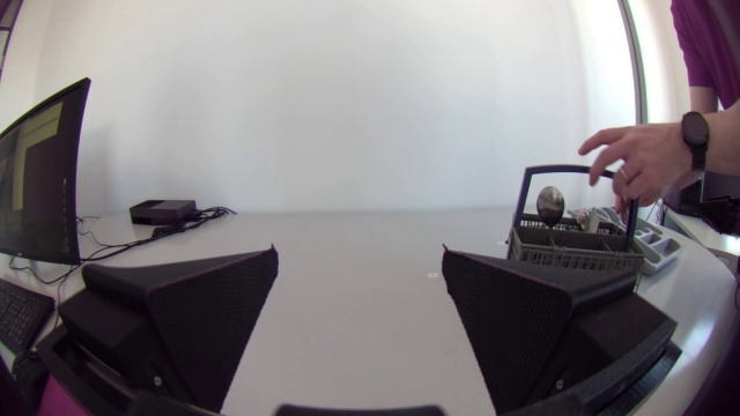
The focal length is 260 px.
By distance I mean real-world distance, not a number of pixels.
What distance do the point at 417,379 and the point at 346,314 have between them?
5.79 inches

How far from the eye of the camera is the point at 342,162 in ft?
2.58

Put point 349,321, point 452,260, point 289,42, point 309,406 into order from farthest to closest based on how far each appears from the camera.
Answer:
point 289,42, point 349,321, point 309,406, point 452,260

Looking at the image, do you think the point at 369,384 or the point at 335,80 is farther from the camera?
the point at 335,80

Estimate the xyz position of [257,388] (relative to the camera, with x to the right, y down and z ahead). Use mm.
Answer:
(-107, 212, 202)

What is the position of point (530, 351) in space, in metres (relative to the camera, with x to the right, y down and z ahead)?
(0.044, 0.042, 0.047)

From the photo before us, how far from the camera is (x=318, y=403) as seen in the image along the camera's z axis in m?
0.19

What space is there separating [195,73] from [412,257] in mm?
868

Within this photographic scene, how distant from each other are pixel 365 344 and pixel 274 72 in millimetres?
749

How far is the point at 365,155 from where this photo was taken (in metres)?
0.78

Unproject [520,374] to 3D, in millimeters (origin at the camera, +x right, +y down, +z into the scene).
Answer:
(45, 51, 48)

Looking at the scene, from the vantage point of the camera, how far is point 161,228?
0.59m

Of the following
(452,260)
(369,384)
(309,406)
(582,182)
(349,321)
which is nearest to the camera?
(452,260)

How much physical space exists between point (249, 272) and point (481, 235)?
2.089ft

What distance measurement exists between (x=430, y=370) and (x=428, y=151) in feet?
2.13

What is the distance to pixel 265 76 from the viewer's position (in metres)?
0.72

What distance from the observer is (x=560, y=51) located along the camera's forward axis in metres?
0.70

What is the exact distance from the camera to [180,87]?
2.327ft

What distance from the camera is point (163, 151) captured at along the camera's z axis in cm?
75.6

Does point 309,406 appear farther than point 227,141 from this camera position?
No

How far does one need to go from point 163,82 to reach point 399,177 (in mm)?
909

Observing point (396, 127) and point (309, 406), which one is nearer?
point (309, 406)

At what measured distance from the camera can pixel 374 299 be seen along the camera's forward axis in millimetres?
378
